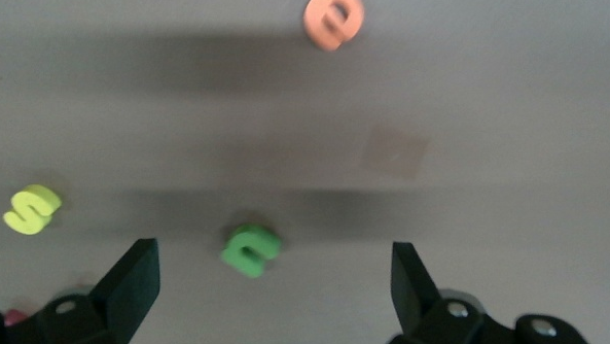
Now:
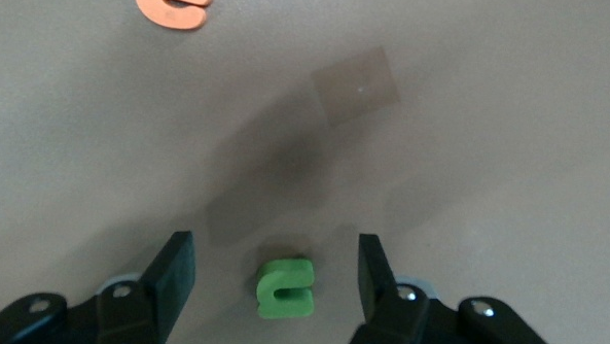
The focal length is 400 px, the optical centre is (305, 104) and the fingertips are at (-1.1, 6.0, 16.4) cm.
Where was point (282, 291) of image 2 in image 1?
[248, 249]
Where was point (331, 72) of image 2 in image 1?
[386, 133]
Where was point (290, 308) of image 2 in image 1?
[245, 264]
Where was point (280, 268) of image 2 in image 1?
[258, 233]
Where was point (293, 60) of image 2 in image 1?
[370, 109]
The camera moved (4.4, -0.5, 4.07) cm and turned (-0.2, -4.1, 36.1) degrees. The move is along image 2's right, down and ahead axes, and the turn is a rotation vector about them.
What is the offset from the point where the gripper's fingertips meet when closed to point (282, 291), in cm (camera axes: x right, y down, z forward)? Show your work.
Match in image 1: (248, 249)
Lens distortion: small
Corrected for the turn = (248, 249) rotated by (0.2, 4.1, -36.1) degrees = (371, 245)
Disparity in x = 371 - 282 = 89 px
Pixels from centre = 371 - 305 = 66 px
Depth = (focal length × move right - pixels from centre × move ahead) / disparity = (400 × 4.4 - 66 × 4.07) / 89 = (1760 - 268.62) / 89 = 1491.38 / 89 = 16.8 cm
Right of the camera = (x - centre x) × depth / focal length = (282 - 305) × 16.8 / 400 = -1.0 cm
Down from the camera = (y - centre y) × depth / focal length = (291 - 104) × 16.8 / 400 = 7.9 cm
From the fingertips = (right, down, depth) - fingertips = (-1.0, 7.9, 16.8) - (-1.1, 6.0, 16.4) = (0.1, 1.9, 0.4) cm
Would closing now pinch that exact spot? no
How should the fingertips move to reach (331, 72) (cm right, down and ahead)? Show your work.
Match in image 1: (386, 133)
Lens distortion: small
Corrected for the turn = (386, 133) rotated by (0.2, 4.1, -36.1) degrees = (416, 69)
Disparity in x = 416 - 331 = 85 px
Pixels from centre = 416 - 305 = 111 px
Depth = (focal length × move right - pixels from centre × move ahead) / disparity = (400 × 4.4 - 111 × 4.07) / 85 = (1760 - 451.77) / 85 = 1308.23 / 85 = 15.4 cm
Right of the camera = (x - centre x) × depth / focal length = (331 - 305) × 15.4 / 400 = 1.0 cm
Down from the camera = (y - centre y) × depth / focal length = (72 - 104) × 15.4 / 400 = -1.2 cm
From the fingertips = (right, down, depth) - fingertips = (1.0, -1.2, 15.4) - (-1.1, 6.0, 16.4) = (2.1, -7.2, -1.0) cm
Would closing now pinch that exact spot? no
